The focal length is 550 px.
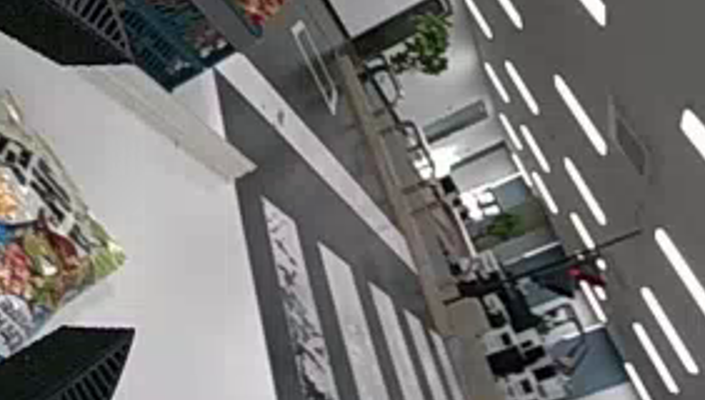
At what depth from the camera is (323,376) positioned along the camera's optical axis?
277.0cm

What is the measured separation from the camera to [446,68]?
8867mm

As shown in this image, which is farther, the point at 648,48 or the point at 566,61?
the point at 566,61

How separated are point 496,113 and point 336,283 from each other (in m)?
7.521

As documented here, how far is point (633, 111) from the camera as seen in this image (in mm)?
5257

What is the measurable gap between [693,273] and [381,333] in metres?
3.571

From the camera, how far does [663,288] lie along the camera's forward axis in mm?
7029

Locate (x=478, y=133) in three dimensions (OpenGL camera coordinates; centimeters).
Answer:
(236.5, 125.6, -1039.6)

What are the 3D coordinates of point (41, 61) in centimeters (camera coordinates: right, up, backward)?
(-30.7, 13.7, -51.5)

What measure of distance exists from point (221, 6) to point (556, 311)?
39.961ft

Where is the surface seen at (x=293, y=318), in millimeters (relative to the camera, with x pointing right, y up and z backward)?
(-299, -596, -2721)

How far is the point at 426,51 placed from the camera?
8.679 m

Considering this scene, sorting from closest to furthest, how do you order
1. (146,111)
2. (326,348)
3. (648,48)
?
(146,111) < (326,348) < (648,48)

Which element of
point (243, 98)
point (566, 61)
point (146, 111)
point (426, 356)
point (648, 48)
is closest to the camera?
point (146, 111)

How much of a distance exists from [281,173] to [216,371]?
118.86 inches

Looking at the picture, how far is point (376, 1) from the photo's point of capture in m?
10.338

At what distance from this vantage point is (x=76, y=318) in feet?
1.379

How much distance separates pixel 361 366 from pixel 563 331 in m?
10.700

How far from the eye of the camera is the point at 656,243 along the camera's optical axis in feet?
21.057

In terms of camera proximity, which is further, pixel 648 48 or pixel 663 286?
pixel 663 286

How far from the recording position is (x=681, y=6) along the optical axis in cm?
356.9

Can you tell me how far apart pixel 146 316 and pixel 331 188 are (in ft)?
13.460

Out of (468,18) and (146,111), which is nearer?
(146,111)
